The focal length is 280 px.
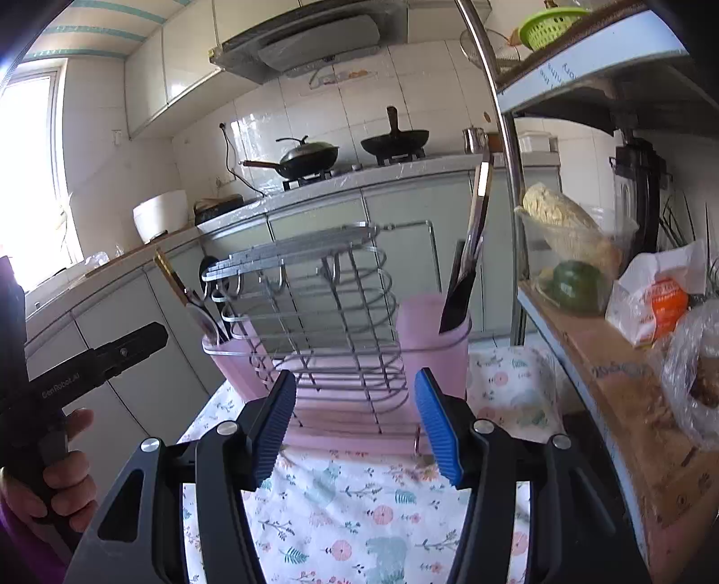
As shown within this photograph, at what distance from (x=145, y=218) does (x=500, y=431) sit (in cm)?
153.5

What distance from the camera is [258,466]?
68mm

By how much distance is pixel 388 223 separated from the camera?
0.966m

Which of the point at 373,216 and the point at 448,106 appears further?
the point at 448,106

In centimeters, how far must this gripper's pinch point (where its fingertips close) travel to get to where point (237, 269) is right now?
12.7

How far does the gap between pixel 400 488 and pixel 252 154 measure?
1.756 meters

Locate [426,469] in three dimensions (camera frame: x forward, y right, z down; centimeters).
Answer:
(25.2, 7.3, 17.4)

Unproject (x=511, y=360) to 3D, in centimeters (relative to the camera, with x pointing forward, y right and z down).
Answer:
(33.5, 21.1, 7.5)

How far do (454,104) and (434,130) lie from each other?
0.675 feet

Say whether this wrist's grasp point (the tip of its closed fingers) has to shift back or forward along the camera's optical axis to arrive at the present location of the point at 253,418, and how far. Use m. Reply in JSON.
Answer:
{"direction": "back", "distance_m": 0.045}

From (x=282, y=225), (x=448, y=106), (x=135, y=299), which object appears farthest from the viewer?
(x=448, y=106)

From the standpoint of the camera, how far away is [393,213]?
946 mm

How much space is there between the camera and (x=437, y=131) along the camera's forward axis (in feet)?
4.003

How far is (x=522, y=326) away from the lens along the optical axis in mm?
562

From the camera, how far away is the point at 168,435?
0.773m

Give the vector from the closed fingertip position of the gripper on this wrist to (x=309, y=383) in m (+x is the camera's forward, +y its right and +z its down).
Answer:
(0.232, -0.067, 0.068)

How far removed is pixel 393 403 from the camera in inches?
11.86

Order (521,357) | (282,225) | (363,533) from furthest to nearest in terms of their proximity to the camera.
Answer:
(282,225) → (521,357) → (363,533)

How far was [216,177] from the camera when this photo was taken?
4.925ft

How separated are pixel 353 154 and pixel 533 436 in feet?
4.933

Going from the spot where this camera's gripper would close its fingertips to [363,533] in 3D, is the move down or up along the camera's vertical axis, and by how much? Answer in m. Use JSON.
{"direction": "down", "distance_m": 0.179}

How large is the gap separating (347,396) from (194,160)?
1930 millimetres

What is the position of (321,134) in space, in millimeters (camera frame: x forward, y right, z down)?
(1324, -204, -956)

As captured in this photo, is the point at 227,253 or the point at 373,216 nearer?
the point at 373,216

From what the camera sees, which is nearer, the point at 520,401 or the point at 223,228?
the point at 520,401

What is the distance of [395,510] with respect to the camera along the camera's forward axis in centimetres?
21.5

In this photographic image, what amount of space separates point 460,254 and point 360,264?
2.851 ft
